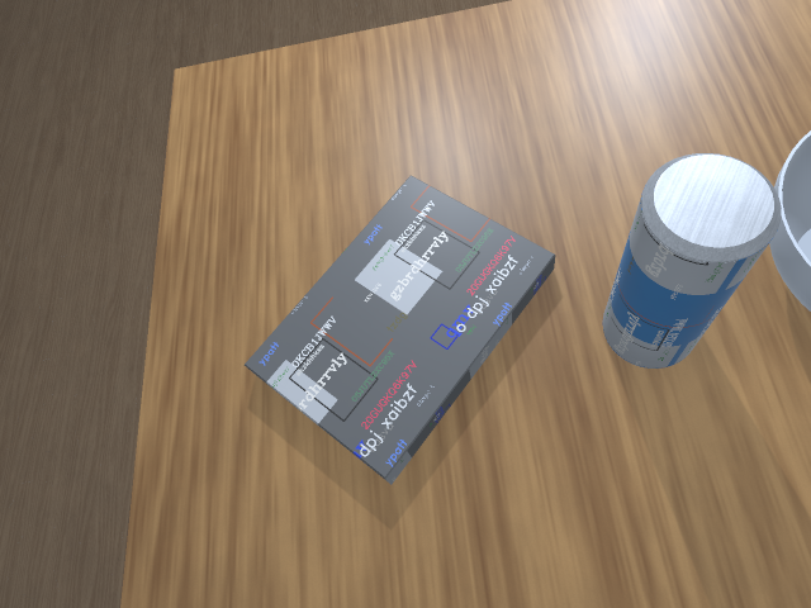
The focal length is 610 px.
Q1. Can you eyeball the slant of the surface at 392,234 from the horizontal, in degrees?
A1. ~0 deg

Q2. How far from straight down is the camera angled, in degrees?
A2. ~27 deg

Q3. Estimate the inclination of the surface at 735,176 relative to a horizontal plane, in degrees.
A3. ~0 deg

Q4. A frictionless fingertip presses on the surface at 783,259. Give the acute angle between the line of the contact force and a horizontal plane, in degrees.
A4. ~12 deg

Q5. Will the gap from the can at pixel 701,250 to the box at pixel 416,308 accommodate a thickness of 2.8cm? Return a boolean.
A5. True

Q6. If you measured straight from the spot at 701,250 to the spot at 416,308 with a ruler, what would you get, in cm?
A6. ~17.5cm

